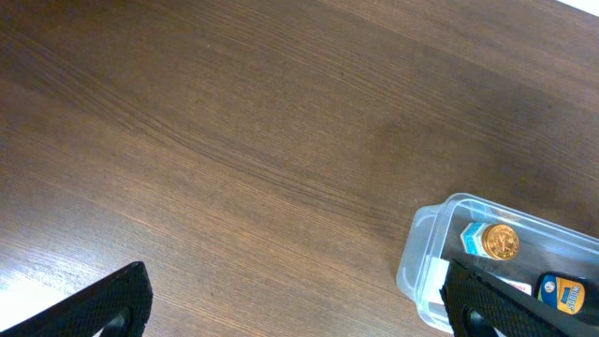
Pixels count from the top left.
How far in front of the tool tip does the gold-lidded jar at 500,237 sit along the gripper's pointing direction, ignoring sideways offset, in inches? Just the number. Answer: 7.9
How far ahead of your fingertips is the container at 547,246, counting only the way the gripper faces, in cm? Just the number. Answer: 24.0
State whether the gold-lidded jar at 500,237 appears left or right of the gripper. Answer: right
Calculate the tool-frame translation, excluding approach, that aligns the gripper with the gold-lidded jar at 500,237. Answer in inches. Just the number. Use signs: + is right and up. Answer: (8.9, -5.8)
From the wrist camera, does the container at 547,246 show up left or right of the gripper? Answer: right
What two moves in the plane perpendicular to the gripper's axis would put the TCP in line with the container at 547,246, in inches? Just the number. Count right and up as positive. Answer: (12.8, -7.6)
